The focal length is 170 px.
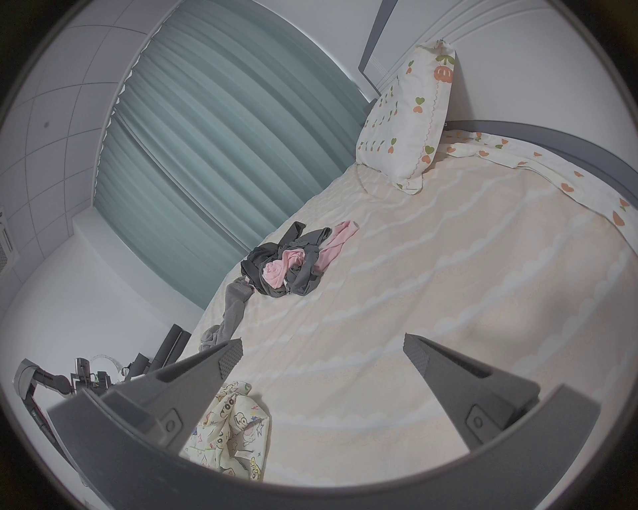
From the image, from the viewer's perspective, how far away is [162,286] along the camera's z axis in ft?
6.54

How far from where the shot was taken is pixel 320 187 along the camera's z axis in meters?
1.36

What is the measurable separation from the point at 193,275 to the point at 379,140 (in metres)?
2.44

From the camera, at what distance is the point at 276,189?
1.38m

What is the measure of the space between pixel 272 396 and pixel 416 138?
1.994 feet

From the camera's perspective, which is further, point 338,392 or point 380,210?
point 380,210

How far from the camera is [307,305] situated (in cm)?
35.0

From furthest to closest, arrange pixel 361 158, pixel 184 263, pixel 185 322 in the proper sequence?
pixel 185 322
pixel 184 263
pixel 361 158

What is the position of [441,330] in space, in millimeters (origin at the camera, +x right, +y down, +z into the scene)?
(127, 78, 147)

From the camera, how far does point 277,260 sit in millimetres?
460

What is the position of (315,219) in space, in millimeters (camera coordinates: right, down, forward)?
(-13, -154, 727)

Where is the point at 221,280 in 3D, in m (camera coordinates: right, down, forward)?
(-1.216, 0.311, 1.965)

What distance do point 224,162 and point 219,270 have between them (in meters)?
1.22

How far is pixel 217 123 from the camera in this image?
104.9 cm

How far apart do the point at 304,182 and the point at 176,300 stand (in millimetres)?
2506

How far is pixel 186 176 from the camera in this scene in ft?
4.20

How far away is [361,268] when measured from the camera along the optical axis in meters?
0.31

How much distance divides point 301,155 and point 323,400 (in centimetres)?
142.9

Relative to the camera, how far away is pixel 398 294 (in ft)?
0.71

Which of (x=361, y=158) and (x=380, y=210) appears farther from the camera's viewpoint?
(x=361, y=158)

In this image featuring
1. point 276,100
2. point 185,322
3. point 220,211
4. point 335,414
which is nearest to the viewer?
point 335,414

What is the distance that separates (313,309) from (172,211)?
2.01 m

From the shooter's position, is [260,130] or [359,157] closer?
[359,157]
